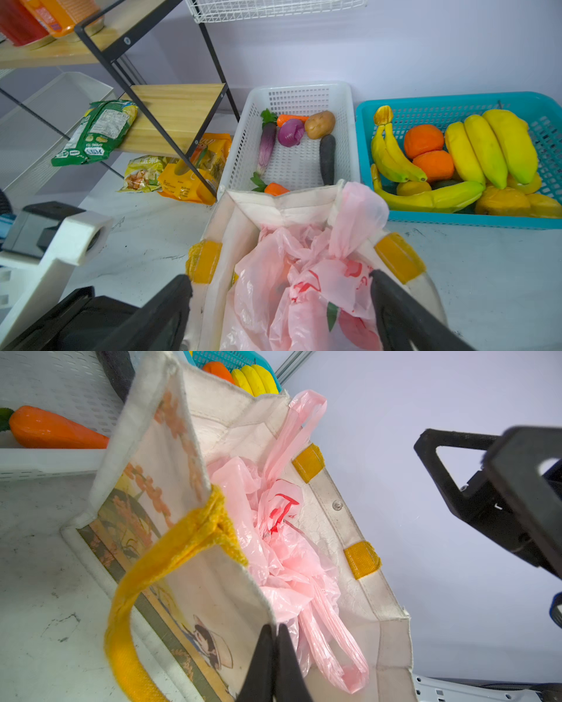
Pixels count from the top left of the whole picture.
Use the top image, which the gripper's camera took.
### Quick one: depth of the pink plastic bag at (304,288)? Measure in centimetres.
Around 19.4 cm.

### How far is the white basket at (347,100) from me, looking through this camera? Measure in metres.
Looks like 0.459 m.

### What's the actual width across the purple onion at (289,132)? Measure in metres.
Just about 0.062 m.

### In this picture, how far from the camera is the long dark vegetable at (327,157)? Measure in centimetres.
Looks like 45.8 cm.

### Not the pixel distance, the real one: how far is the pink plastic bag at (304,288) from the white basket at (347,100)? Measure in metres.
Straight line: 0.397 m.

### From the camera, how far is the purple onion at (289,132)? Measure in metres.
0.489 m.

